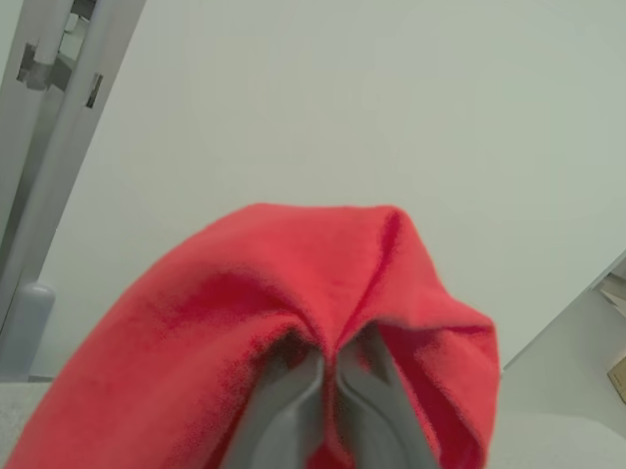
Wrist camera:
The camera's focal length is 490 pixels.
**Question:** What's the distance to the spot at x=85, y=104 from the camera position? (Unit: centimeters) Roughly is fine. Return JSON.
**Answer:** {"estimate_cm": 49}

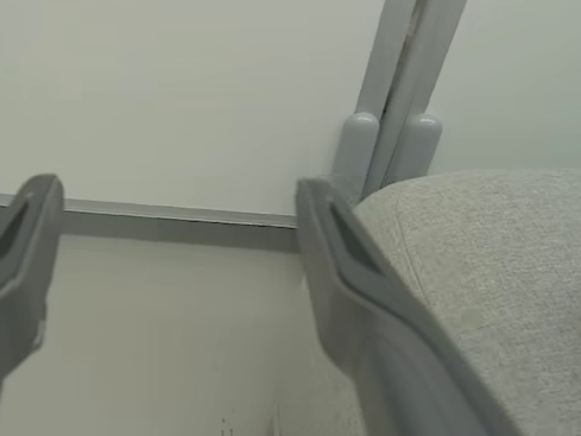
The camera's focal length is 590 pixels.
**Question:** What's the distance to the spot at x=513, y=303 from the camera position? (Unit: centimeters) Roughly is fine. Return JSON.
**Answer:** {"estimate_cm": 33}

